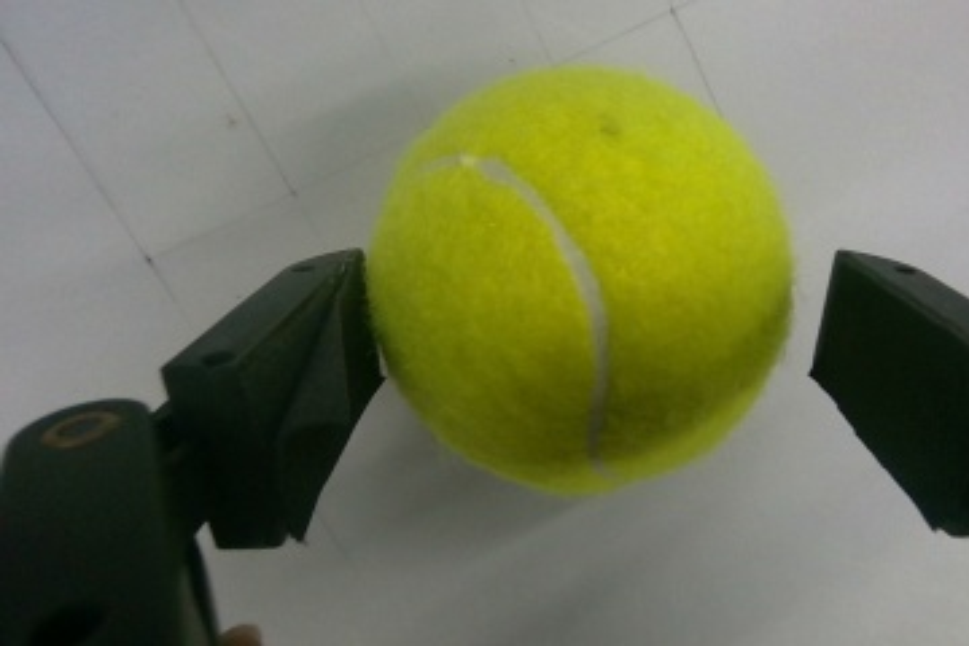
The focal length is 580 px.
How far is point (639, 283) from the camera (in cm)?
6.5
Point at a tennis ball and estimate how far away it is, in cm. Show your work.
Position in the image: (580, 259)
Opposite edges: (381, 343), (777, 211)
Size in pixels = √((777 - 381)² + (343 - 211)²) = 417 px
True size ≈ 5.1 cm
Distance from the camera = focal length · true size / size in pixels = 580 · 5.1 / 417 = 7.1 cm
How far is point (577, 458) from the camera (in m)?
0.070
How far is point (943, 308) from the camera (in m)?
0.078
